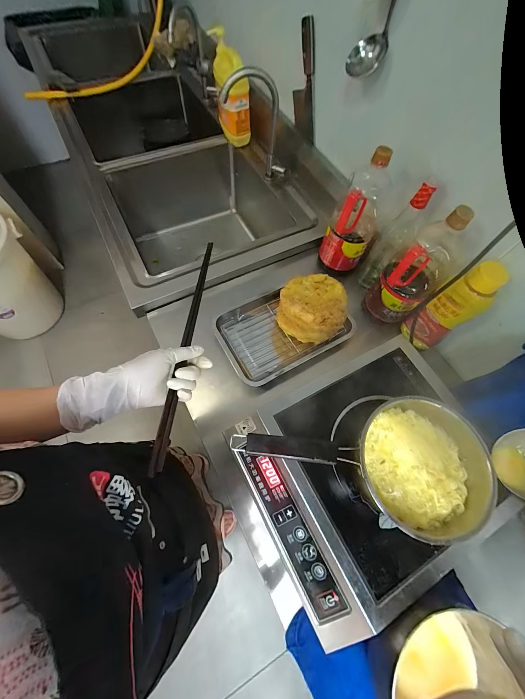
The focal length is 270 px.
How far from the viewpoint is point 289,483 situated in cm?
44.8

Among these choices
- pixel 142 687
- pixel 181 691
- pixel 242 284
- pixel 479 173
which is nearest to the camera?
pixel 142 687

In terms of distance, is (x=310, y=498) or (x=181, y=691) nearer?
(x=310, y=498)

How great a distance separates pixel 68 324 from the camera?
1601mm

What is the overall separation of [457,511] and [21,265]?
5.597 ft

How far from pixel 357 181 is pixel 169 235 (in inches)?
32.54

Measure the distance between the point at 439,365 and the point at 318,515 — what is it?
449 mm

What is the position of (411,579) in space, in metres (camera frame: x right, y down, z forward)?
(0.219, 0.339, 0.404)

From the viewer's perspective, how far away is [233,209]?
123.7cm

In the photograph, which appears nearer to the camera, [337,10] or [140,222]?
[337,10]

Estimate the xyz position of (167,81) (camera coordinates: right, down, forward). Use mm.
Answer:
(-421, -1184, 1208)

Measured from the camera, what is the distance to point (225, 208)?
4.348 feet

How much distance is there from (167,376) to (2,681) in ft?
0.87

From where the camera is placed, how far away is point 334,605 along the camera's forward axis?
400 millimetres

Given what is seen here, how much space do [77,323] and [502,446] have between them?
6.192 feet

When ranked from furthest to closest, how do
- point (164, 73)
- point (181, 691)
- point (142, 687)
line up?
point (164, 73) > point (181, 691) > point (142, 687)

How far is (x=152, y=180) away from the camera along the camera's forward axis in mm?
1039

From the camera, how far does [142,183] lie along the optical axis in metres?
1.03

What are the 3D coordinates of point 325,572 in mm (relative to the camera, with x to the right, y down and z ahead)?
(94, 337, 413)

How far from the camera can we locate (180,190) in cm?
113.5

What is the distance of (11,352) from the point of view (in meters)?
1.57

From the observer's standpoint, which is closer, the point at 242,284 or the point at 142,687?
the point at 142,687

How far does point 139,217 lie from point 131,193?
0.10m
